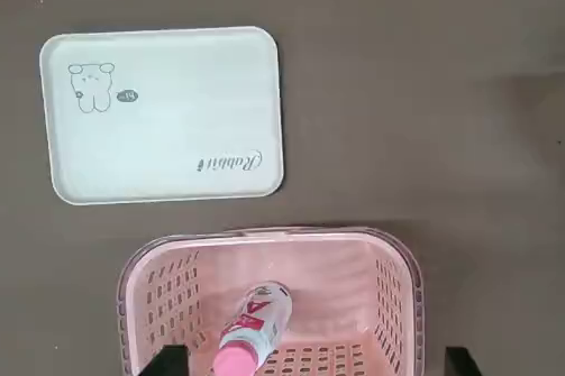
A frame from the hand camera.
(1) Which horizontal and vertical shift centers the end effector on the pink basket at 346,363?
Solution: 7 millimetres right; 186 millimetres down
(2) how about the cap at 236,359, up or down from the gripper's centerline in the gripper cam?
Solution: down
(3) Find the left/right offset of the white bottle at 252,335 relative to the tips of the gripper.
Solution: 84 millimetres left
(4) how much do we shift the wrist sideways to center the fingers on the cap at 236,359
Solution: 92 millimetres left
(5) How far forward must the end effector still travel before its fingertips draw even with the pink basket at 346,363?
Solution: ~365 millimetres
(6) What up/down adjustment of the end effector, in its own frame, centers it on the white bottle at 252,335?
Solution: 103 millimetres down
